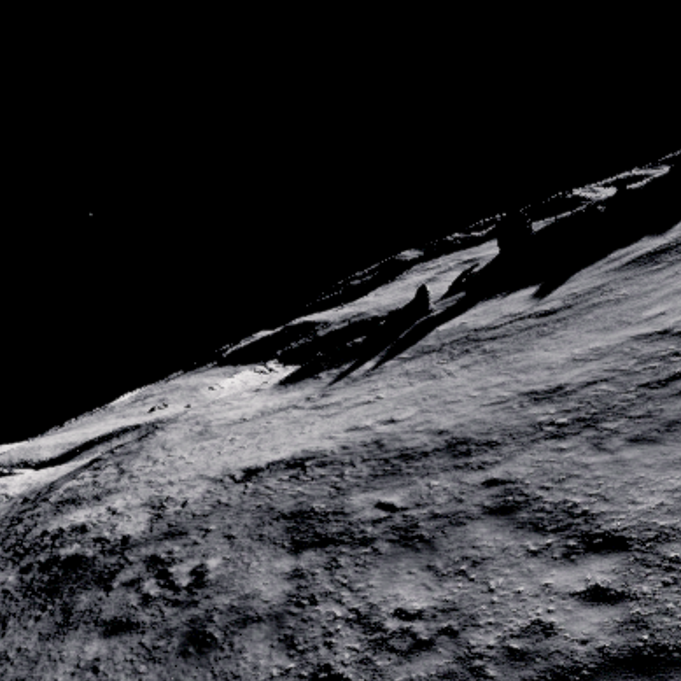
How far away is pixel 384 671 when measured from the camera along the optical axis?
21.4 feet

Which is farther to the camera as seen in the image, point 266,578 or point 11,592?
point 11,592

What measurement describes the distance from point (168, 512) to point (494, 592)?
42.5 feet

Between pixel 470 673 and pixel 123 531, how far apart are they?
14229 mm

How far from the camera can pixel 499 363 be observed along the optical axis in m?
20.0

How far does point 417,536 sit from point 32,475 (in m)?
45.8

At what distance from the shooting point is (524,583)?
6.87m

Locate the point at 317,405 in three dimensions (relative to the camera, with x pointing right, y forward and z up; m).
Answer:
(-1.03, 26.64, -3.28)

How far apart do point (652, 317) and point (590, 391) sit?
18.4ft

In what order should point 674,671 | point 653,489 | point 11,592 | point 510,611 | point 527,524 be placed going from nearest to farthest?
point 674,671 → point 510,611 → point 653,489 → point 527,524 → point 11,592

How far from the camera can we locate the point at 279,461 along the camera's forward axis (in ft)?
60.1

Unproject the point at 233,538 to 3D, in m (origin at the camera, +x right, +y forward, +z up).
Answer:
(-2.56, 13.14, -4.84)

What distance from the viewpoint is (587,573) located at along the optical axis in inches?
256

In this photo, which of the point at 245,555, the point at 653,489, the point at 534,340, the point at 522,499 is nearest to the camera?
the point at 653,489

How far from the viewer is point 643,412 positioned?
10.3 meters

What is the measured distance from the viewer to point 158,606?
11.2 m

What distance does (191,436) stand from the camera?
95.4 feet

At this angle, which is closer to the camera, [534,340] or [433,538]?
[433,538]

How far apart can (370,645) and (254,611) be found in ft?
9.78

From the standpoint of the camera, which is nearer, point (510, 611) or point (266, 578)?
point (510, 611)

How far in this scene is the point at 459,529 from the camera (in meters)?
9.01

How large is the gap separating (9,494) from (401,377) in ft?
105

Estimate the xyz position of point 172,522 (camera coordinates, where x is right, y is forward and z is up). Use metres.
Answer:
(-4.92, 16.22, -5.46)
